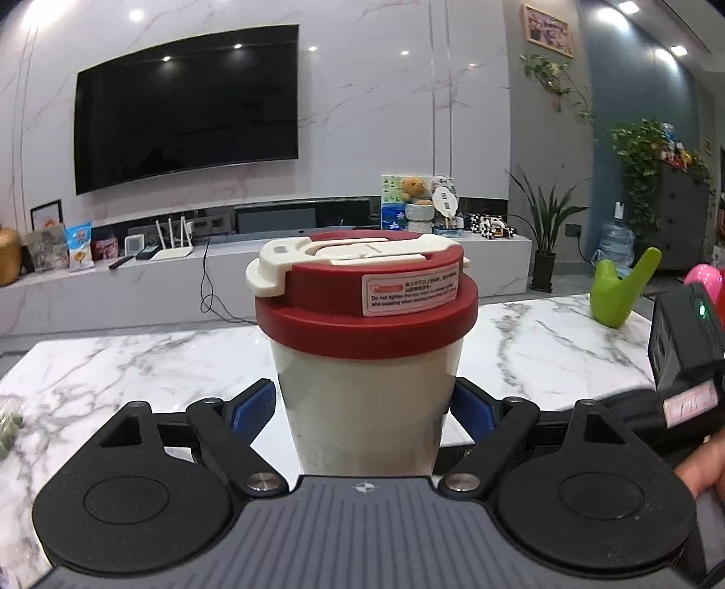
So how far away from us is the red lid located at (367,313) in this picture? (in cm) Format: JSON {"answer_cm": 9.0}
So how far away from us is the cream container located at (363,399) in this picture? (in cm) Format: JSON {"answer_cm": 10.0}
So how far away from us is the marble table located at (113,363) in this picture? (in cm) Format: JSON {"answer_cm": 38.9}
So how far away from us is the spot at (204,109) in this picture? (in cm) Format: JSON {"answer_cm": 132.0}
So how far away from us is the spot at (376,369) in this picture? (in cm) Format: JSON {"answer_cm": 9.4}
